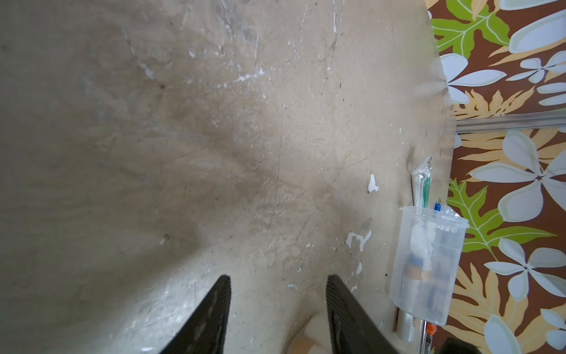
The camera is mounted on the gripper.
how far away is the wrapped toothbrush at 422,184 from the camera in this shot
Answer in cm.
33.6cm.

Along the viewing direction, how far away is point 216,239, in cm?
11.5cm.

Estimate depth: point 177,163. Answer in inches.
3.9in.

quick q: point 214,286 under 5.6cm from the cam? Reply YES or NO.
NO.

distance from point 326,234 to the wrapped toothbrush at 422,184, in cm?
24.8cm.

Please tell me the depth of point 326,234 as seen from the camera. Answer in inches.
7.5in.

